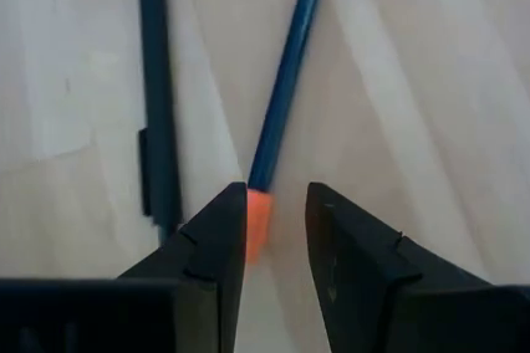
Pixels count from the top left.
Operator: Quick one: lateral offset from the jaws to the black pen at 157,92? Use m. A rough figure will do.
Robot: left 0.04 m
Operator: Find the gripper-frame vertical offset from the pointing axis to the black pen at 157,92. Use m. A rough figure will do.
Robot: up 0.02 m
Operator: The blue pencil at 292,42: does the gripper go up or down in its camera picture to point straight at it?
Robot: up
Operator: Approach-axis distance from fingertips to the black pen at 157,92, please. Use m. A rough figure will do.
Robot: 0.04 m
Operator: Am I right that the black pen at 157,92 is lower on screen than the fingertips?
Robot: no
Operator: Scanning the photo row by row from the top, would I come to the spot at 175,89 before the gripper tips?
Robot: yes
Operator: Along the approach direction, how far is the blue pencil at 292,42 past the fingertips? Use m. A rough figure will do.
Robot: 0.04 m
